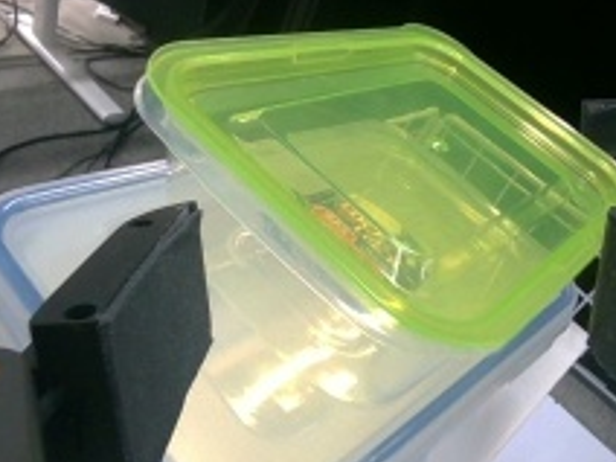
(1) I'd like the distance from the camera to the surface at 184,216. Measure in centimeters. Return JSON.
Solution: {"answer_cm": 11.0}
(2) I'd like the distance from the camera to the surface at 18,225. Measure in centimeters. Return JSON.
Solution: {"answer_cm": 18.0}
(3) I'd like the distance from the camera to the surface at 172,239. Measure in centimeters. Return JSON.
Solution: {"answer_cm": 10.0}
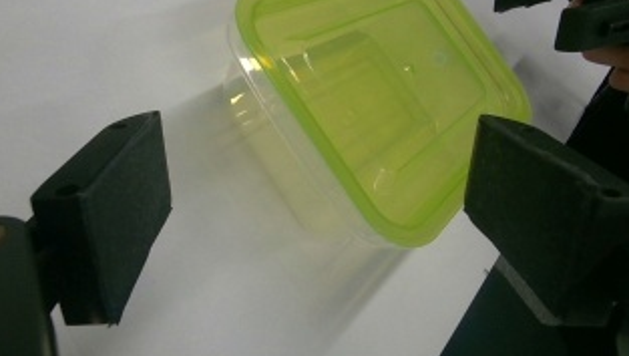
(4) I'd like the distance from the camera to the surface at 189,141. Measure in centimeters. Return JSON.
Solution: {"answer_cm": 17.0}
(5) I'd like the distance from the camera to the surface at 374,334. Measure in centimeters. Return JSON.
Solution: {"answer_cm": 18.6}
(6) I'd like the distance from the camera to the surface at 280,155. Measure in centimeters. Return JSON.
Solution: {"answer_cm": 19.3}
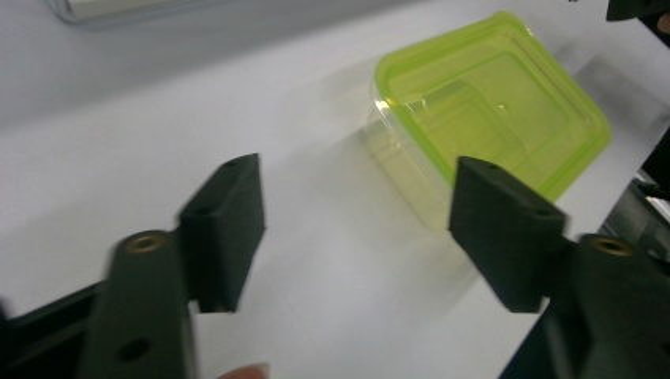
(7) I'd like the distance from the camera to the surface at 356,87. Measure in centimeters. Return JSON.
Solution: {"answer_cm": 22.9}
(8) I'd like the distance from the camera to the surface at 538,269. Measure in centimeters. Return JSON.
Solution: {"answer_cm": 7.9}
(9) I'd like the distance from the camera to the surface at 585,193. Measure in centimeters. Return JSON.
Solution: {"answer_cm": 26.5}
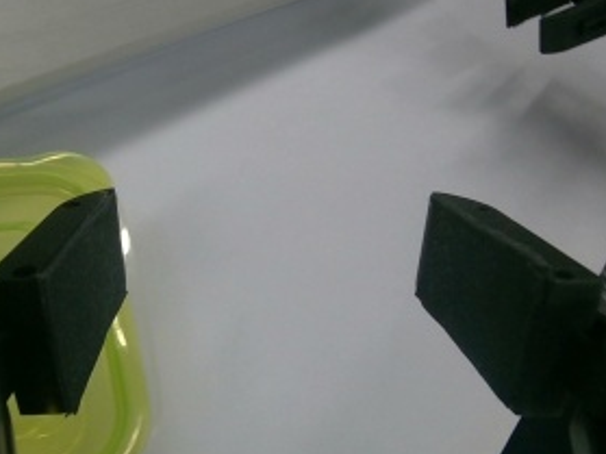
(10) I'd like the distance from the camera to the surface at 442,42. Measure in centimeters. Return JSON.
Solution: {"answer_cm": 41.1}
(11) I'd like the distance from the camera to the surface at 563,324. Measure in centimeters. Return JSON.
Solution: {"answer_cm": 8.0}
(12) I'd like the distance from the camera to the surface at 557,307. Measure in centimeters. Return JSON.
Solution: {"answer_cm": 7.9}
